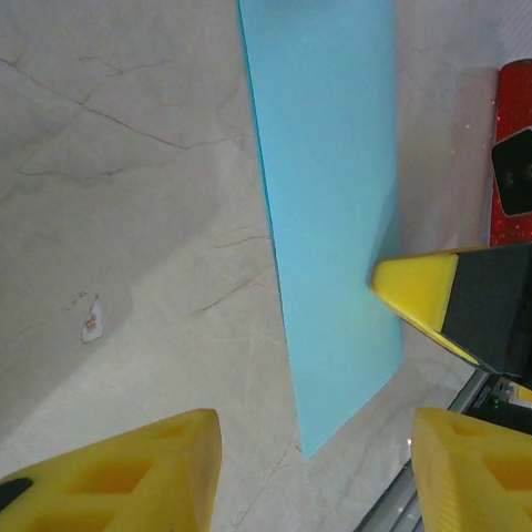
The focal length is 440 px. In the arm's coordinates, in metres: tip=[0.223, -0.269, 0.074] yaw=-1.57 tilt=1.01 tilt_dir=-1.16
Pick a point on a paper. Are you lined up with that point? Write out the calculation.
Paper: pixel (319, 54)
Where the gripper would land if lowered vertically: (150, 379)
Gap right in the image ≈ 0.079 m
Gap up in the image ≈ 0.111 m
Image right, in the arm's axes = (cos(yaw), sin(yaw)) = (cos(-1.57), sin(-1.57)) = (0.001, -1.000)
Image up, in the arm's axes = (-sin(yaw), cos(yaw)) = (1.000, 0.001)
Move = gap right * image right + gap up * image up = 0.079 * (0.001, -1.000) + 0.111 * (1.000, 0.001) = (0.111, -0.079) m
Target = tip + move = (0.223, -0.269) + (0.111, -0.079) = (0.334, -0.348) m
Distance to move = sqrt(0.111^2 + (-0.079)^2) = 0.136 m
Lined up (within 0.02 m)? 0.136 >= 0.02, so no
